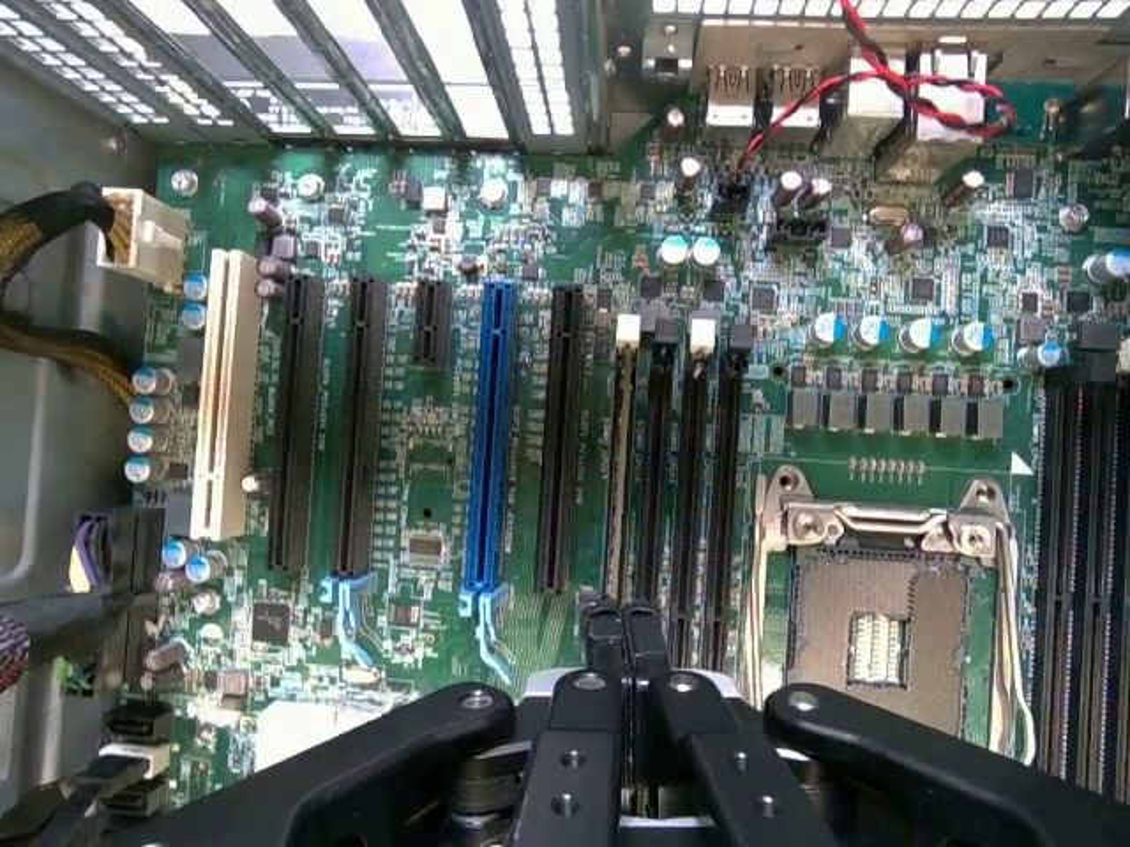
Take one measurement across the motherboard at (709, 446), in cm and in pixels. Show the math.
Real span ≈ 26.9 cm
Edges: (133, 476), (1039, 429)
Apparent span = √((1039 - 133)² + (476 - 429)²) = 907 px
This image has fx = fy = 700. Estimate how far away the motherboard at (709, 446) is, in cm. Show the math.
Depth = focal length · real span / apparent span = 700 · 26.9 / 907 = 20.8 cm
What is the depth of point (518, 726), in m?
0.11
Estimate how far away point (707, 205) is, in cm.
20.8
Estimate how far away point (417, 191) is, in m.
0.21
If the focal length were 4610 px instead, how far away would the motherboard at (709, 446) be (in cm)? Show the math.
Depth = focal length · real span / apparent span = 4610 · 26.9 / 907 = 136.7 cm
